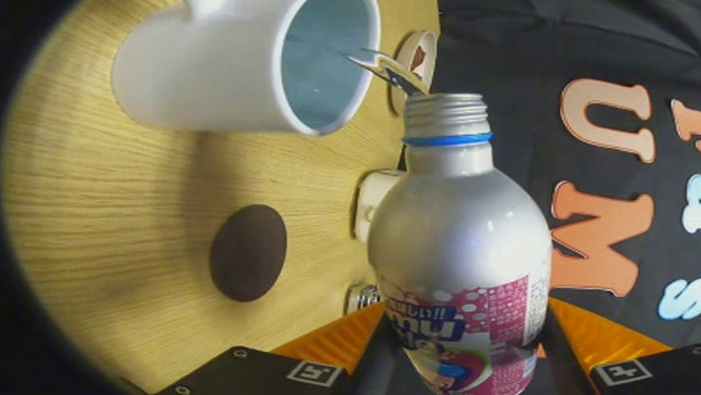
In terms of distance from the camera, does the point at (225, 312) exceed the bottle at (461, 246)?
yes
Which would the camera see as farther away: the point at (496, 26) or the point at (464, 157)?
point at (496, 26)
the point at (608, 102) further than 46 cm from cam
yes
What's the as-the-crow-flies distance from the point at (224, 195) to the bottle at (461, 246)? [centimeters] Number only.
17.5
Of the two, the point at (485, 227) and the point at (224, 195), which one is farther back?
point at (224, 195)
For the log: distance between the point at (464, 157) and the point at (225, 312)? [centimeters] Number only.
22.0
does the point at (422, 153) exceed 4.5 cm in distance from the camera
yes
